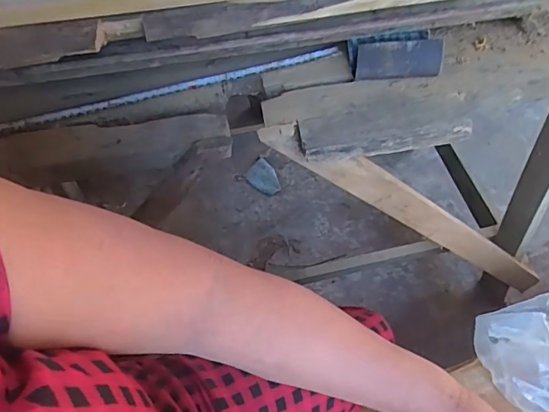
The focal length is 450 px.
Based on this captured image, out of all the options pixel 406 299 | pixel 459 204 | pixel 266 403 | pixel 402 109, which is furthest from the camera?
pixel 459 204

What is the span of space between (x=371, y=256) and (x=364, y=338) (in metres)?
0.608

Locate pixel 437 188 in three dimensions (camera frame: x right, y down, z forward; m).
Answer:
(0.462, -0.051, 1.263)

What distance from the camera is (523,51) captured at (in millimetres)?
572

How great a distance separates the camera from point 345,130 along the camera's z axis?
500 mm

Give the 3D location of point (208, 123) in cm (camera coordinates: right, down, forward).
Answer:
(-7.7, -9.7, 52.8)

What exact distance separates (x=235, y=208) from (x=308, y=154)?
77.4cm

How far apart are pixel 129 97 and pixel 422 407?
1.530 ft

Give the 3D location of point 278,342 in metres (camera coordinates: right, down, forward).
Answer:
(0.003, 0.093, 0.311)

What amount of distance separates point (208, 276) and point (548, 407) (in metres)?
0.480

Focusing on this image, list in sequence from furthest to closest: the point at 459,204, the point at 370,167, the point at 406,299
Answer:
the point at 459,204
the point at 406,299
the point at 370,167

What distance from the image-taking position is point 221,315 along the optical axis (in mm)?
295

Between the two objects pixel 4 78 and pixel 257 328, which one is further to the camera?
pixel 4 78

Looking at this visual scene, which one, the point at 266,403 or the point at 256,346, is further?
the point at 266,403

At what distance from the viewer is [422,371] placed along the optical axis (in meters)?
0.327

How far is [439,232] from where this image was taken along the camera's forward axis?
2.321 feet

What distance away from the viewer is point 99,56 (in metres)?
0.509

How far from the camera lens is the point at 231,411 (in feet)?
1.393

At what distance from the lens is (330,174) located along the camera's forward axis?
57.9cm

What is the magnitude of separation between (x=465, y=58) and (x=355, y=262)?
0.482m

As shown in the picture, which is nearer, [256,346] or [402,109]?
[256,346]

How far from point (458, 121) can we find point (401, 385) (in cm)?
30.6

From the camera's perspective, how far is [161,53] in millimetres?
510
